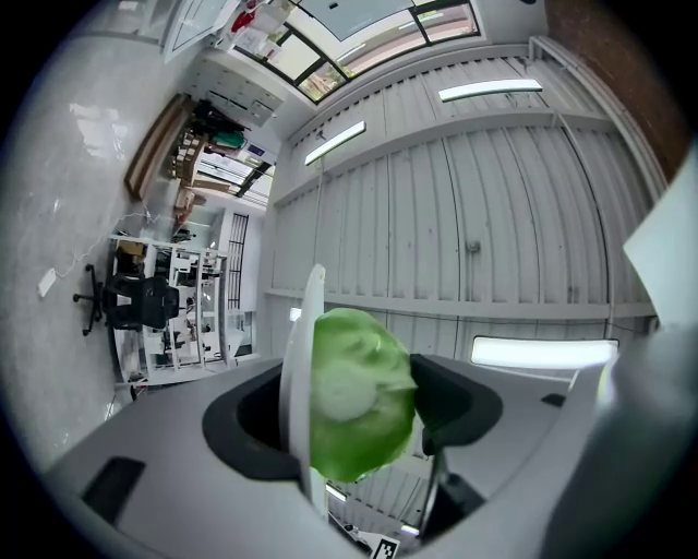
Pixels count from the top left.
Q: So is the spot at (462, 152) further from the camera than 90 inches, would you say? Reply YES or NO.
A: NO
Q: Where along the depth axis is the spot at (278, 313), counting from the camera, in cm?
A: 270.3 centimeters.
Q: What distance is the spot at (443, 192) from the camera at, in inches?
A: Somewhere near 52.1 inches.
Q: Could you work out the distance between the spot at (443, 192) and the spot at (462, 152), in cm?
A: Around 49.0 centimeters, point to point.
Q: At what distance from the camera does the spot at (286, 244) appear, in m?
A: It's 2.555 meters away.
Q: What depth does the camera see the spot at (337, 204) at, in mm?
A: 1985 millimeters or so.
